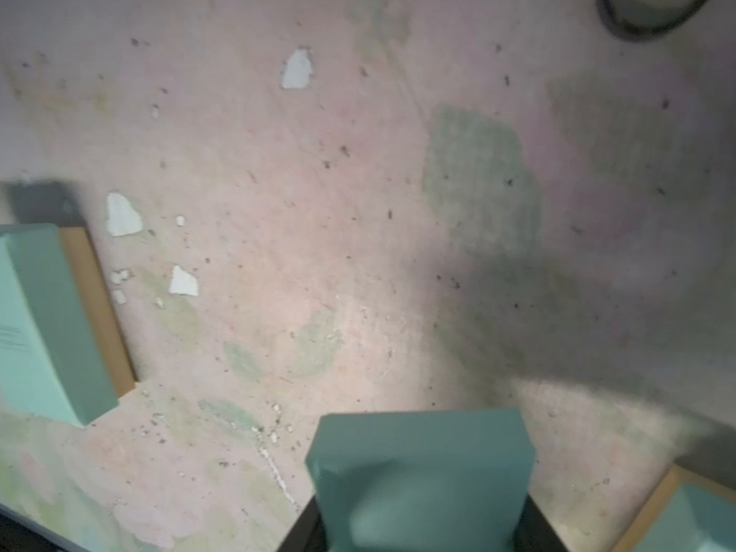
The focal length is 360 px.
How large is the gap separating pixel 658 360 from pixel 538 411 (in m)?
0.04

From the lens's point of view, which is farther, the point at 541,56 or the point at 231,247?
the point at 231,247

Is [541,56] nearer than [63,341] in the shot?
Yes

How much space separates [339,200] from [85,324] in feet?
0.43

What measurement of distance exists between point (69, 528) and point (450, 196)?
357 mm

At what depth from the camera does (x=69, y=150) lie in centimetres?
16.7

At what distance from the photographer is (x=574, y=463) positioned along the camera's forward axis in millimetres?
114

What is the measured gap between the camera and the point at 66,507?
0.906 ft

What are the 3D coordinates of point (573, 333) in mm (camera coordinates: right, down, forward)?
(63, 16, 103)

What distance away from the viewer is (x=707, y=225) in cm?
8.2

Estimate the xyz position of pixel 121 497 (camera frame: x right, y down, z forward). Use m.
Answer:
(-0.153, 0.130, 0.243)

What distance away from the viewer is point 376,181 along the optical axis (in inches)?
4.57

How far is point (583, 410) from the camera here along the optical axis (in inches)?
4.25

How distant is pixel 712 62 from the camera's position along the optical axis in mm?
75

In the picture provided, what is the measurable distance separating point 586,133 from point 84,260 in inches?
7.84

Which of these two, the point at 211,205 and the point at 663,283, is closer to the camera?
the point at 663,283

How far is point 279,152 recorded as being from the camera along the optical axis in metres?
0.13
